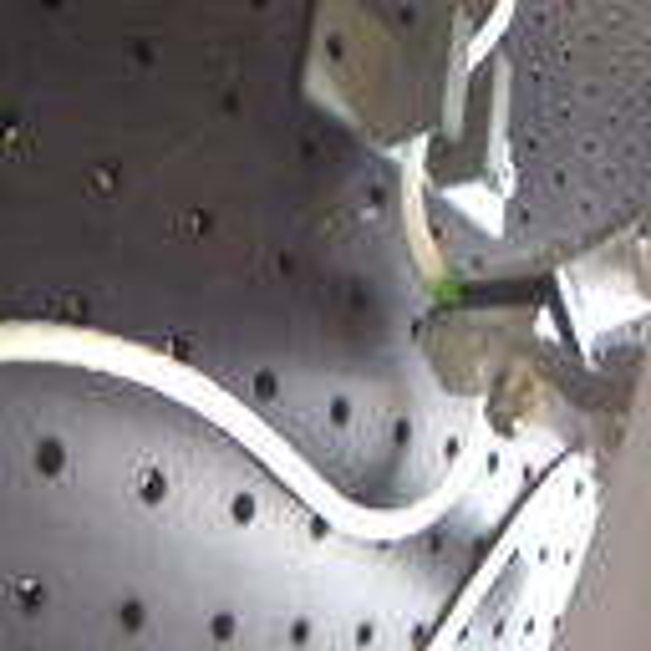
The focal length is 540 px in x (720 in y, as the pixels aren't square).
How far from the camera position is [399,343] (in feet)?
0.523

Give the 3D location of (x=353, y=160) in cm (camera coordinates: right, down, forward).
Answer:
(0.7, -3.6, 14.9)

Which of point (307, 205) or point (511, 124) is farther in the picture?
point (511, 124)

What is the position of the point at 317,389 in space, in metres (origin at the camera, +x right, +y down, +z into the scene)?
(-0.003, 0.012, 0.143)

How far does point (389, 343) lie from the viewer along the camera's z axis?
0.157 meters

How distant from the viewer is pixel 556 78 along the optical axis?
21.5 centimetres

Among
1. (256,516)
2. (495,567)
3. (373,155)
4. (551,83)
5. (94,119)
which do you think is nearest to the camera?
(94,119)

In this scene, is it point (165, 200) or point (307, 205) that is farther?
point (307, 205)

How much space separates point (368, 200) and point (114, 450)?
0.086m

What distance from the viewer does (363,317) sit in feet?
0.496

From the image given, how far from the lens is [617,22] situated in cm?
26.1

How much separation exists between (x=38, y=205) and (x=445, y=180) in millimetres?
113

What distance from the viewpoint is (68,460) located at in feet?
0.345

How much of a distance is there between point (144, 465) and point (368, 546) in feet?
0.232

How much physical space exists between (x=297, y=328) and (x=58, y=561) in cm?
7.3

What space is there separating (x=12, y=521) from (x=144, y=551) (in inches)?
1.23

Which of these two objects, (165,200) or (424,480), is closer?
(165,200)

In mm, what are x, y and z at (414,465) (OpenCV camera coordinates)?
(26, 32, 164)

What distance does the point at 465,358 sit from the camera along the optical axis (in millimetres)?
126

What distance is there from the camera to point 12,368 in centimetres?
9.8

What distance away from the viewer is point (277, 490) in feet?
0.446

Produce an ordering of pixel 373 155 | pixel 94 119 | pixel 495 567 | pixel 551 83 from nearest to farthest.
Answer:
pixel 94 119 < pixel 373 155 < pixel 495 567 < pixel 551 83

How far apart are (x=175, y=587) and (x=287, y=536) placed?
3.2cm
